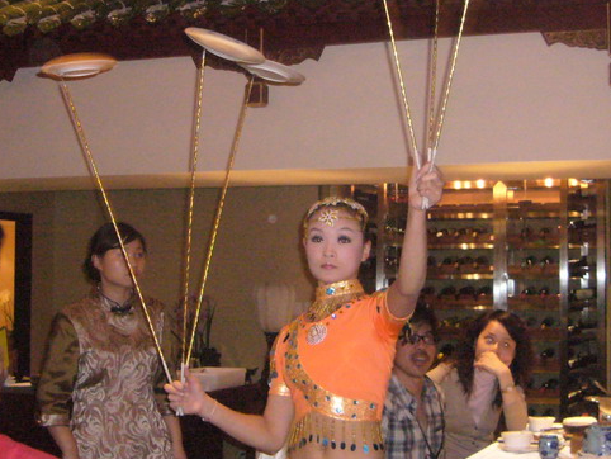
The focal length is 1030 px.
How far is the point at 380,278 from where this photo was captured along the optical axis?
6.86 metres

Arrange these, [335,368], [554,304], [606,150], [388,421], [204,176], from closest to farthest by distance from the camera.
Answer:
[335,368] < [388,421] < [606,150] < [204,176] < [554,304]

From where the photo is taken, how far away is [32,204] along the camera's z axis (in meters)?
7.02

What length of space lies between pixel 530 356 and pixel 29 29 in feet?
10.2

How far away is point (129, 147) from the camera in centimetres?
564

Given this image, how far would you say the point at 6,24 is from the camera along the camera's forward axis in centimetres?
547

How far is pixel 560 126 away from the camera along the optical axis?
4.79 meters

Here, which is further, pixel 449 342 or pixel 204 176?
pixel 449 342

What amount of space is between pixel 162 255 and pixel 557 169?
2783mm

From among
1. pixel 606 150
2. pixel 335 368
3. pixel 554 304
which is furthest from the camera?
pixel 554 304

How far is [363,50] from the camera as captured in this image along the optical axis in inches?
205

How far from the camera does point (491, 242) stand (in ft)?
22.4

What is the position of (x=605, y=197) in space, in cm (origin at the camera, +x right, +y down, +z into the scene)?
(188, -20, 640)

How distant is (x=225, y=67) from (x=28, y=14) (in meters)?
1.10

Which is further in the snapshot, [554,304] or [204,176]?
[554,304]

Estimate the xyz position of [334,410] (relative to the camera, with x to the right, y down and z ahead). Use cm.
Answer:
(8, 47, 274)

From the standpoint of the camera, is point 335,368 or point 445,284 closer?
point 335,368

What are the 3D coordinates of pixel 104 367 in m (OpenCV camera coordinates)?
(-0.73, 0.50, 3.78)

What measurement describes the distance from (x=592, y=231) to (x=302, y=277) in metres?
1.90

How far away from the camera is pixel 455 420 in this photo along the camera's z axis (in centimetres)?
438

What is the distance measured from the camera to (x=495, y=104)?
4.92 metres

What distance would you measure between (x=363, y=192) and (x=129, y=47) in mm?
1979

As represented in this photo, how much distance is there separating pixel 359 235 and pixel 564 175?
9.04ft
